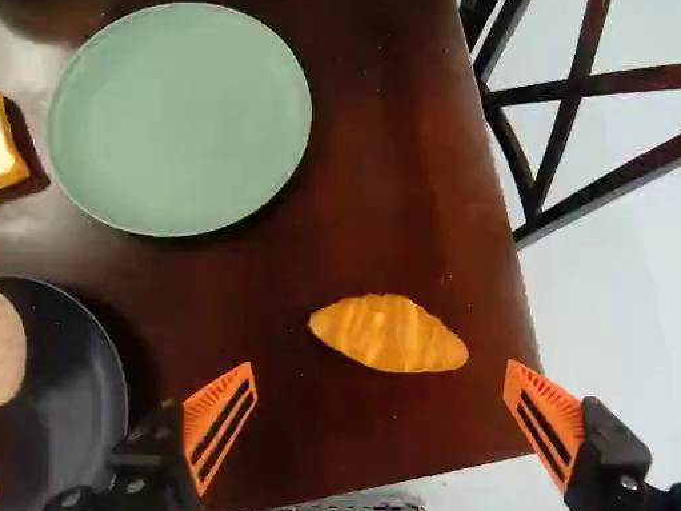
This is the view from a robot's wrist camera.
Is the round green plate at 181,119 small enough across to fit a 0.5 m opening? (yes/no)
Yes.
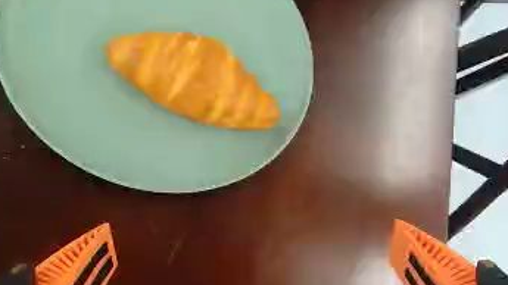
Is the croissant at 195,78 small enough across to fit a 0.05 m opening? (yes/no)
No.
